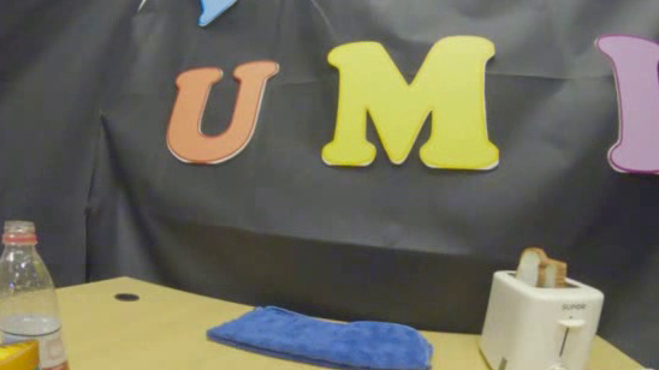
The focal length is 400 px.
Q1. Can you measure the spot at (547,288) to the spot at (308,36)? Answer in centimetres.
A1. About 83.5 cm.

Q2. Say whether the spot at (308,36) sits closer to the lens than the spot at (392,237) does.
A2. No.

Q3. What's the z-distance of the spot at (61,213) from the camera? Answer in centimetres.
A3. About 104.9 cm.

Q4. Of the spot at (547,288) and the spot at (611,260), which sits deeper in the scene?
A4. The spot at (611,260).

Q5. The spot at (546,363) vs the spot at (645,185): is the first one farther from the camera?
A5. No.

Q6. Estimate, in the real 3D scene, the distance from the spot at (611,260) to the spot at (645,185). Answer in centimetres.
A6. About 17.7 cm.

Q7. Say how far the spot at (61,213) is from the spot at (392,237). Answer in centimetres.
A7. About 101.0 cm.

